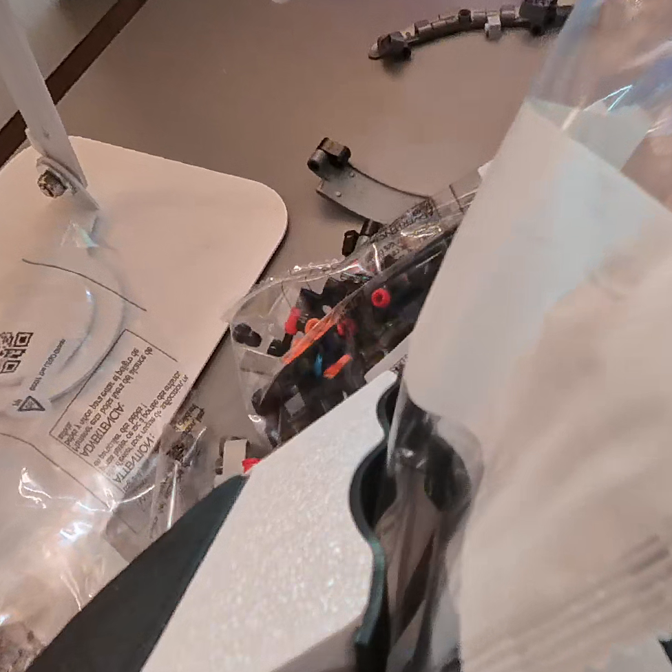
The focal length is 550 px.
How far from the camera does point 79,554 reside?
21.3cm

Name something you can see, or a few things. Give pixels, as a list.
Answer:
- clear bag (574, 409)

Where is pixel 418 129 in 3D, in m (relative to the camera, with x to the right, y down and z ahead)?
(0.048, -0.105, 0.312)

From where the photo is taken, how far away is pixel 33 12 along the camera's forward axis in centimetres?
43.5

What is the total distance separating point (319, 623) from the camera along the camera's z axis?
0.066 m

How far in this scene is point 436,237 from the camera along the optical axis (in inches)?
8.21

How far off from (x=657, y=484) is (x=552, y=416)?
13 mm

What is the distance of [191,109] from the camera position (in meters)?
0.353

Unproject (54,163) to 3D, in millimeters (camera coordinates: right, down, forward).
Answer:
(-125, -74, 294)

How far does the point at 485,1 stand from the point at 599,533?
15.16 inches

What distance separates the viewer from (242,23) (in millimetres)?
390

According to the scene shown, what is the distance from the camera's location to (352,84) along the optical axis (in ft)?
1.116

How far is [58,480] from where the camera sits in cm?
23.4
